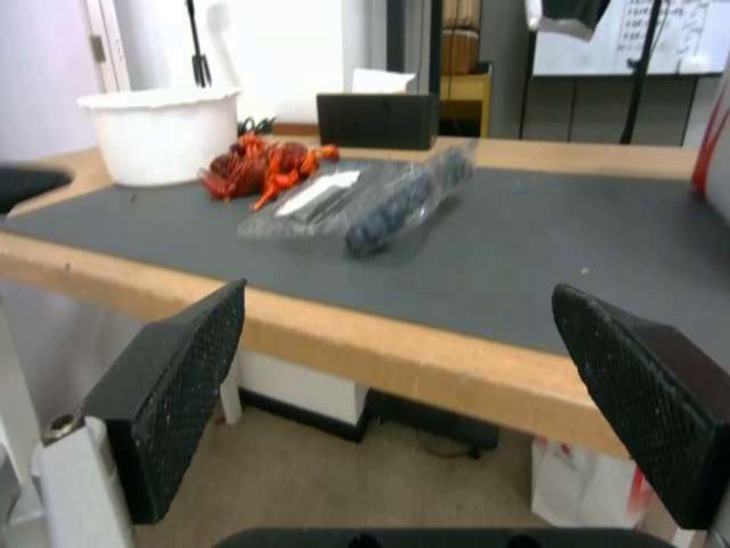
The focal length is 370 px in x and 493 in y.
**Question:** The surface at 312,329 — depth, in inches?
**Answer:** about 9.6 inches

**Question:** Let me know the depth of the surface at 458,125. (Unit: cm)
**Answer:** about 229.1 centimetres

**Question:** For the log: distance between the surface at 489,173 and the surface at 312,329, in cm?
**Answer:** about 39.9 centimetres

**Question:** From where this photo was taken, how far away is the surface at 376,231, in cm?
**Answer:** about 31.3 centimetres

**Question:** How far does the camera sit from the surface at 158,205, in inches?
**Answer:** about 18.1 inches

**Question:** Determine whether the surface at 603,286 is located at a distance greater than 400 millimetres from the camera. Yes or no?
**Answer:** no

